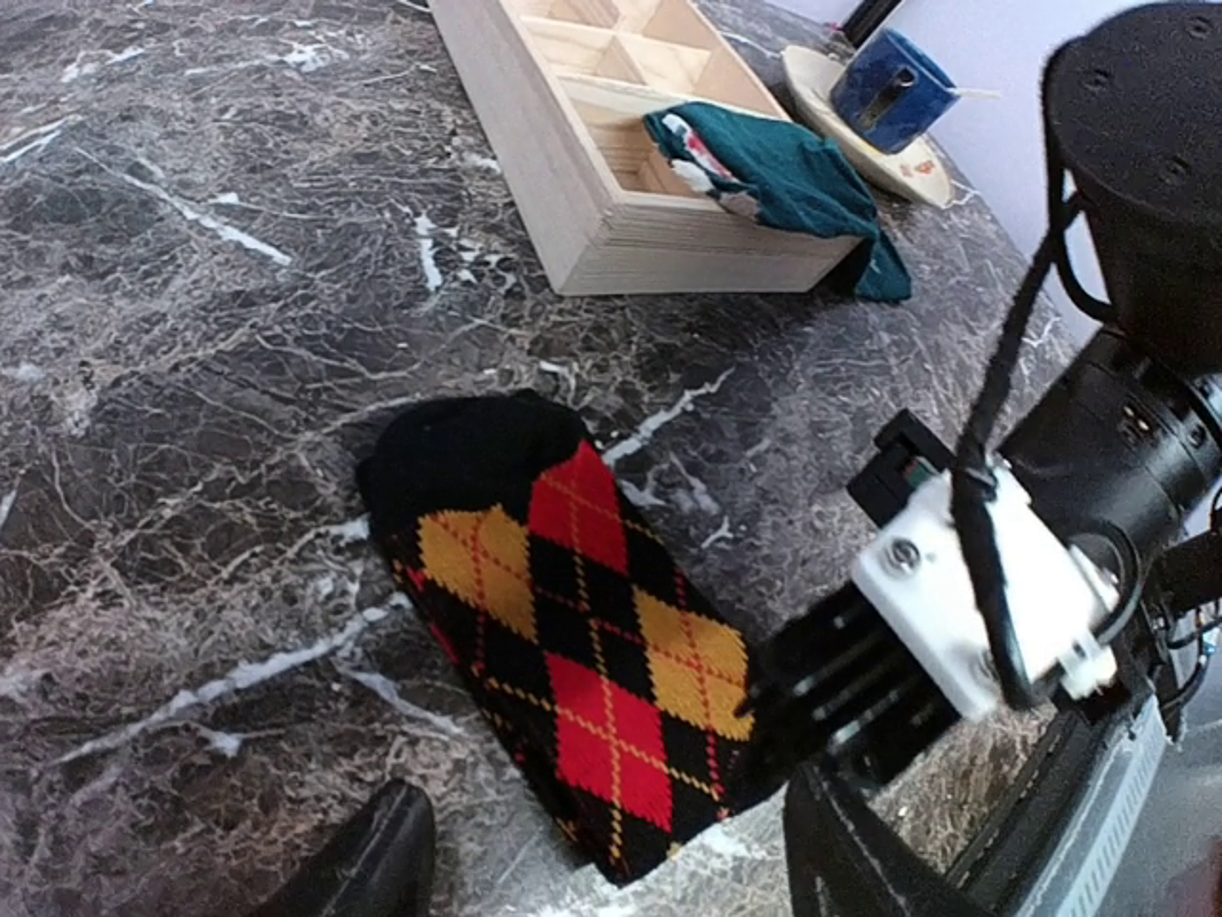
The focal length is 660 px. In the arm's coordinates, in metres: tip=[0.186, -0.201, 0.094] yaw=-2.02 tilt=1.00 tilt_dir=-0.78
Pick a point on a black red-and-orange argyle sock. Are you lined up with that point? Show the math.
Black red-and-orange argyle sock: pixel (604, 673)
Where the gripper would land if lowered straight down: (462, 798)
Gap right in the image: about 0.036 m
Gap up in the image: about 0.036 m
Image right, in the arm's axes = (cos(yaw), sin(yaw)) = (cos(-2.02), sin(-2.02)) = (-0.434, -0.901)
Image up, in the arm's axes = (-sin(yaw), cos(yaw)) = (0.901, -0.434)
Move = gap right * image right + gap up * image up = 0.036 * (-0.434, -0.901) + 0.036 * (0.901, -0.434) = (0.017, -0.048) m
New position = tip + move = (0.186, -0.201) + (0.017, -0.048) = (0.203, -0.249) m
Length of the move = sqrt(0.017^2 + (-0.048)^2) = 0.051 m
Lined up (within 0.02 m)? 0.051 >= 0.02, so no
